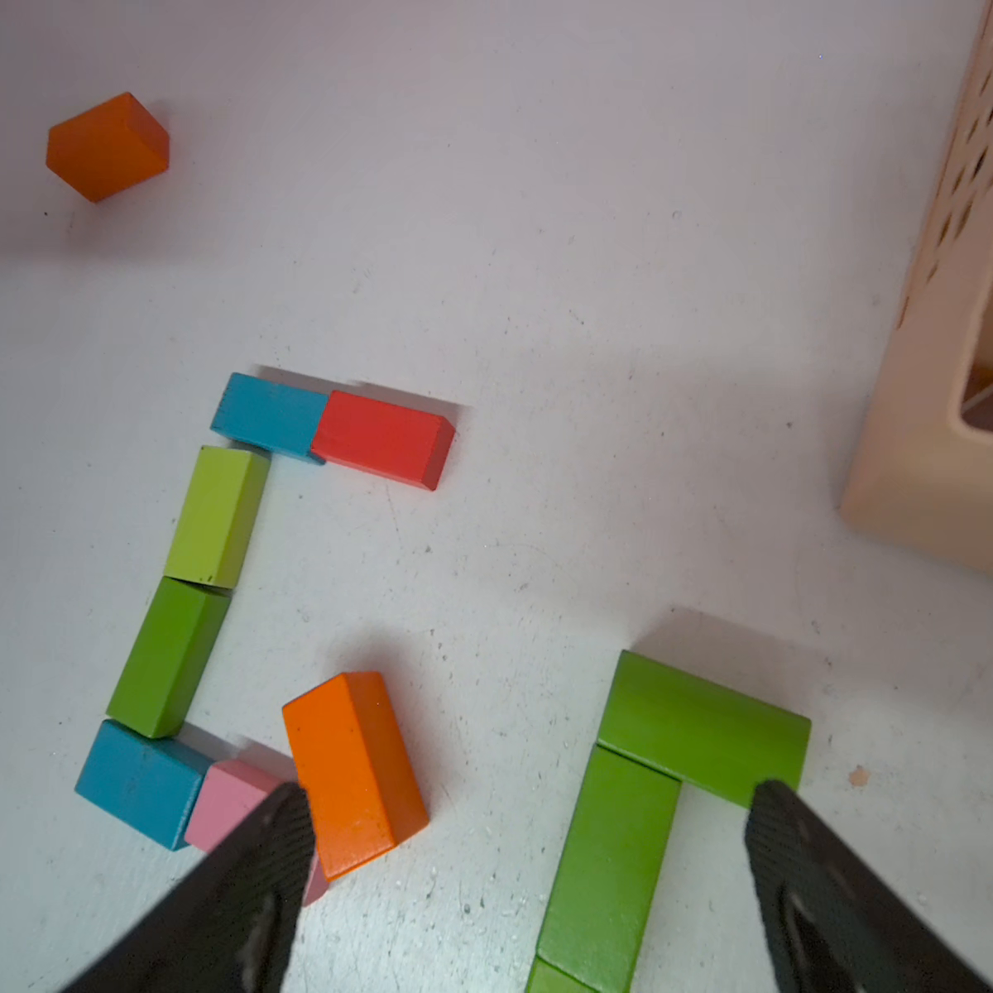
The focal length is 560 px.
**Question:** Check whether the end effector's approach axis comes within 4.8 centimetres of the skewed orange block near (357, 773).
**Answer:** No.

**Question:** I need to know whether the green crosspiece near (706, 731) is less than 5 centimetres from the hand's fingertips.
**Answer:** No.

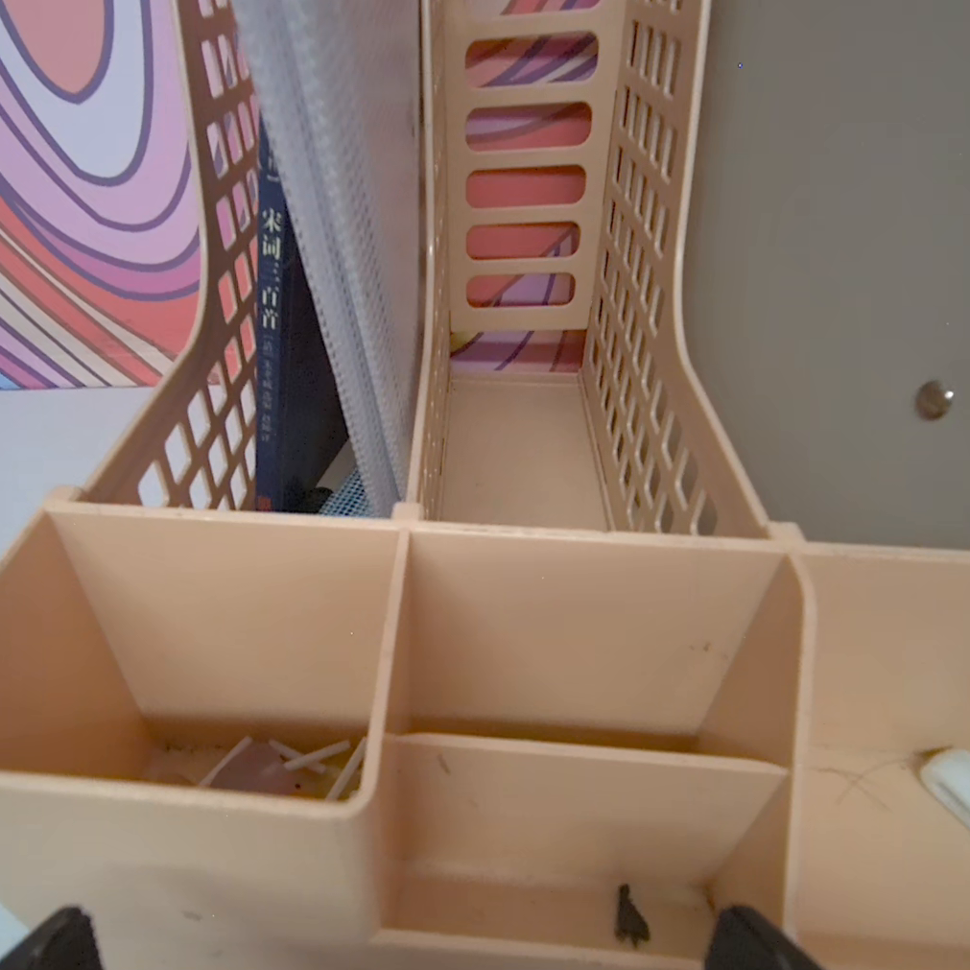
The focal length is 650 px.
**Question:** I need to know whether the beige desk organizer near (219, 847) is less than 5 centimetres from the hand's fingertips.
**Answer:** Yes.

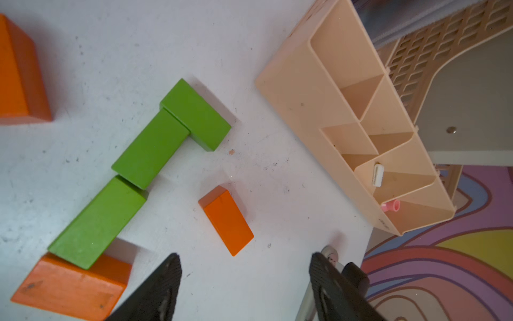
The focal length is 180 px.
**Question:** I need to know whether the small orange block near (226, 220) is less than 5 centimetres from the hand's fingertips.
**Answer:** No.

